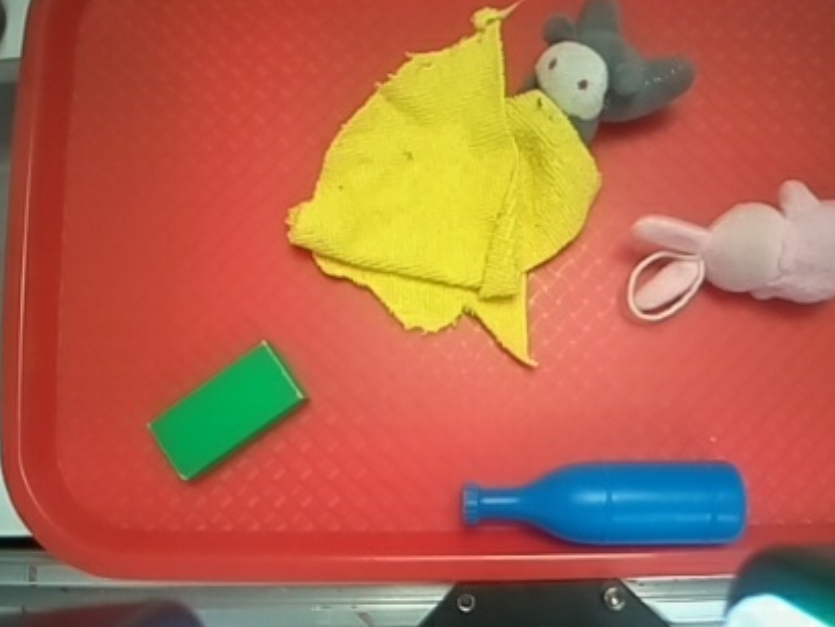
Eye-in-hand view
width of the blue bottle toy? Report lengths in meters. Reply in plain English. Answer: My estimate is 0.033 m.
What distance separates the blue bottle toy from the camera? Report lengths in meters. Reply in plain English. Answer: I'd estimate 0.266 m.
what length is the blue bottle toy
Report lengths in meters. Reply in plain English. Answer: It measures roughly 0.112 m.
